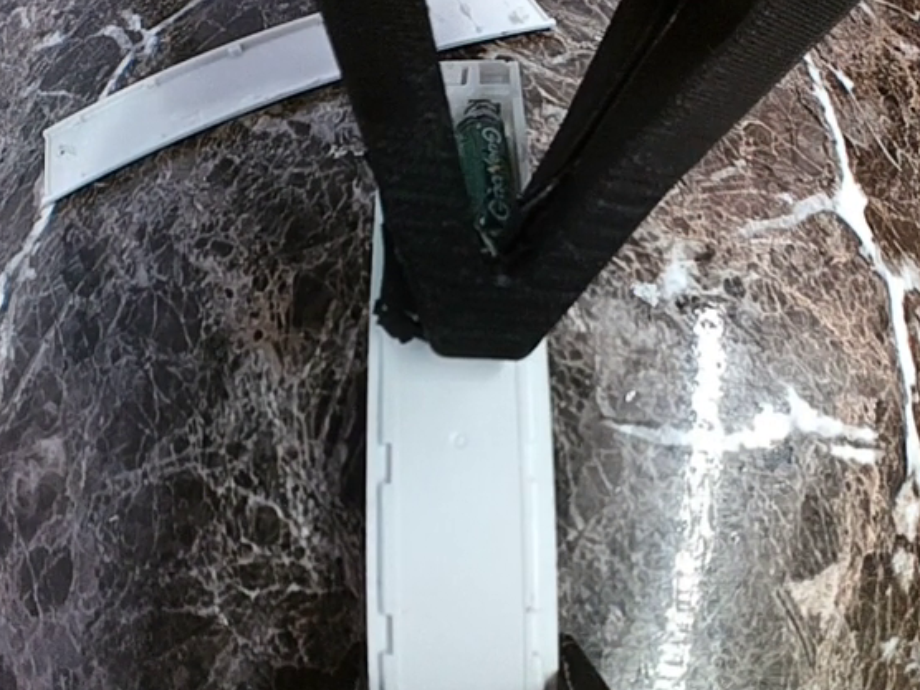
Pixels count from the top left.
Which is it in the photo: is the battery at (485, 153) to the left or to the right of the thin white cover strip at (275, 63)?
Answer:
right
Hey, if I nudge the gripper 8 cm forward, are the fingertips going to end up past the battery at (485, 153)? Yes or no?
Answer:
yes
